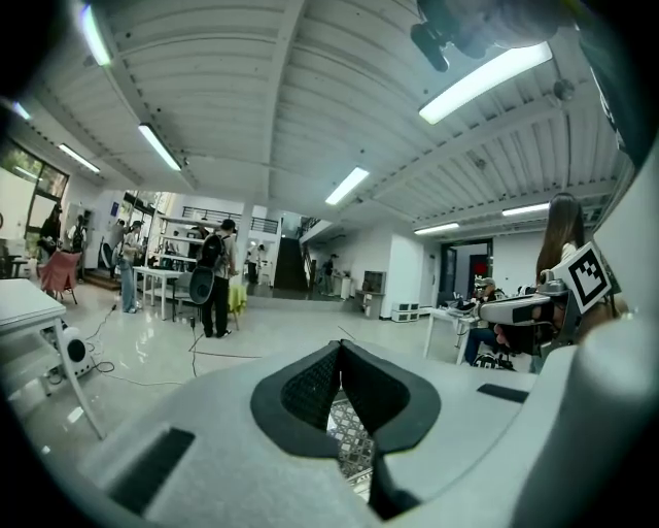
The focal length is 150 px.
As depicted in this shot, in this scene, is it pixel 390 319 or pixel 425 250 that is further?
pixel 425 250

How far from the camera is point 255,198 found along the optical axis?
338.7cm

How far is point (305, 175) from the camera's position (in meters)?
2.40

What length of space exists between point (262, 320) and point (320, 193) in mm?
2936

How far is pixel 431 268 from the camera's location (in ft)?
15.27

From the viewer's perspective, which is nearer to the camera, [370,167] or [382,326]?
[370,167]

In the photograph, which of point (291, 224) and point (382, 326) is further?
point (291, 224)

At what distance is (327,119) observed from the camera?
56.20 inches

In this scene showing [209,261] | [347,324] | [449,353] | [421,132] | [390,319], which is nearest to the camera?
[421,132]

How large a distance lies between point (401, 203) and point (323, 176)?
1.81 meters

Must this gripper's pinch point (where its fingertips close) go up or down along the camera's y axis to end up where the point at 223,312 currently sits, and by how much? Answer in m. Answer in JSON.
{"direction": "down", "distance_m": 0.587}

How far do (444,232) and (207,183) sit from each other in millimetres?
6632

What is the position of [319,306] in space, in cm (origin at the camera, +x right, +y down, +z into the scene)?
(-41.8, 113.2, 407.4)

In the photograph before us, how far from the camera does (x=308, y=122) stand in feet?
4.85

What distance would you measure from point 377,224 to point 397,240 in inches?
31.04

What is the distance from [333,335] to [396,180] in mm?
2792

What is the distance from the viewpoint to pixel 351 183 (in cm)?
210.1

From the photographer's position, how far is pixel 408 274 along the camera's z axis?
162.70 inches

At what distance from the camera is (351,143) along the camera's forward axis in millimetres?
1789

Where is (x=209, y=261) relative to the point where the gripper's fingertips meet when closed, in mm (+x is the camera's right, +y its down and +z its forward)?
(-1636, -94, 1588)

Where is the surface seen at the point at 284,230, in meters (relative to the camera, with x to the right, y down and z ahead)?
(-1.750, -1.181, 5.176)

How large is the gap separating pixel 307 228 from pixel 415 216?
339.9 cm

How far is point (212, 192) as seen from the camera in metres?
2.96

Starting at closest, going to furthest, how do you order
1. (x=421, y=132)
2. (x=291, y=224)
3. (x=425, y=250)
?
(x=421, y=132) → (x=425, y=250) → (x=291, y=224)

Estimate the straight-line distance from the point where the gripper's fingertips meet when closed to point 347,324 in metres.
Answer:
3.40

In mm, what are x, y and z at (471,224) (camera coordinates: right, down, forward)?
(3548, -1056, 3251)

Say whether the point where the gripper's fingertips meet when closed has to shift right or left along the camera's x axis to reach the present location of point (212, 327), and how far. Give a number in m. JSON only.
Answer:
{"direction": "left", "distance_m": 1.699}
